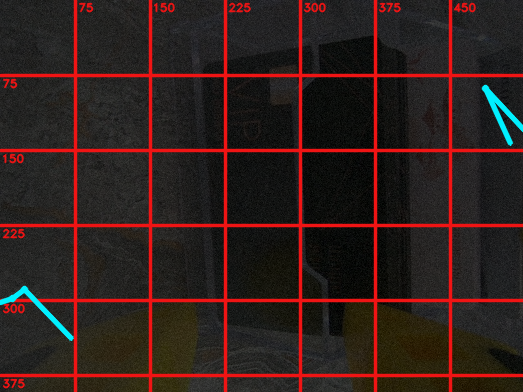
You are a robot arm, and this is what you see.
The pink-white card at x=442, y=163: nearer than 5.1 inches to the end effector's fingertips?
Yep
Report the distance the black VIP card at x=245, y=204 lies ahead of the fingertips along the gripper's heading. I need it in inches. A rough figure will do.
Close to 1 inch.
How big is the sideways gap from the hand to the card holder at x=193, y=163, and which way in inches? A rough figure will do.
It's 1 inch to the left.
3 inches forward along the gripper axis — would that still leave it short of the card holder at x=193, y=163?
Nope
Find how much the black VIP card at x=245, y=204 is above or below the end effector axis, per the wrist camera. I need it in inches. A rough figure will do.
Moving 1 inch up aligns it.
